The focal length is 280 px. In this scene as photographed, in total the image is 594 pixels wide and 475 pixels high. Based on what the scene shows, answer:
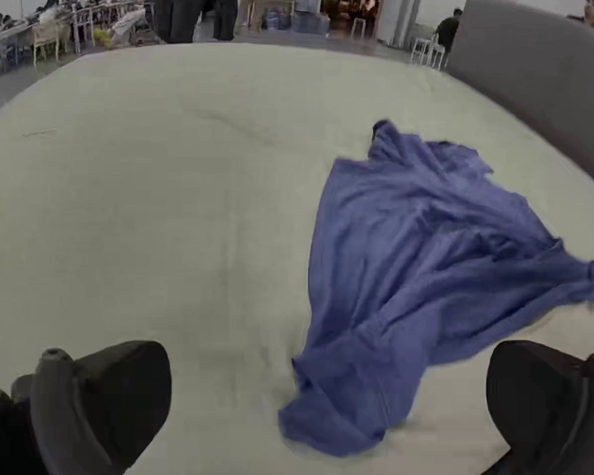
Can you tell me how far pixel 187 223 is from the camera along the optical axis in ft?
1.027

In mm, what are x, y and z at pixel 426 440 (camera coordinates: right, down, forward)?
(102, 176, 183)

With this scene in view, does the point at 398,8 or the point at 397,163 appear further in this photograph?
the point at 398,8

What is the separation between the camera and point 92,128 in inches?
17.61

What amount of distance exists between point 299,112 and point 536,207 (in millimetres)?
535

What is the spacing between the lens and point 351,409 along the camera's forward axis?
0.639 ft

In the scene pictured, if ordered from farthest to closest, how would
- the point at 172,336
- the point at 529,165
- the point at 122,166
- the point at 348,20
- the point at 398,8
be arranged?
the point at 348,20
the point at 398,8
the point at 529,165
the point at 122,166
the point at 172,336

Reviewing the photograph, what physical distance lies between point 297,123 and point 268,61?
0.547 meters

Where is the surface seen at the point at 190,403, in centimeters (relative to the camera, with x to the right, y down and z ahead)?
(-8.5, 13.1, 19.0)

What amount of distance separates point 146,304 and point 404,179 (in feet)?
1.188

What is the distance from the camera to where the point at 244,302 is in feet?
0.842

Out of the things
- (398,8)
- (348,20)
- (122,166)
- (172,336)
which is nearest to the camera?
(172,336)

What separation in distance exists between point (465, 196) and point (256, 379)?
374mm

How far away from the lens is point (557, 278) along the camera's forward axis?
27.1 cm

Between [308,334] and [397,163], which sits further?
[397,163]

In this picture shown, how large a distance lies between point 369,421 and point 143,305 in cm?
21.8

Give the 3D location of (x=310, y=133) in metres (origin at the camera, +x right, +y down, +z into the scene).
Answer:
(0.022, -0.190, 0.492)

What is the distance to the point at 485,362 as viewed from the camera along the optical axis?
8.79 inches

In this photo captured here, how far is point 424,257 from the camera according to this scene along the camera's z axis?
0.287 metres

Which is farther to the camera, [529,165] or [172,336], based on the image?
[529,165]

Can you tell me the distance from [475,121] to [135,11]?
4.758m

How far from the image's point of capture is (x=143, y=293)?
0.812 ft

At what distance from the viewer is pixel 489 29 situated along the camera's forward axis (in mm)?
861
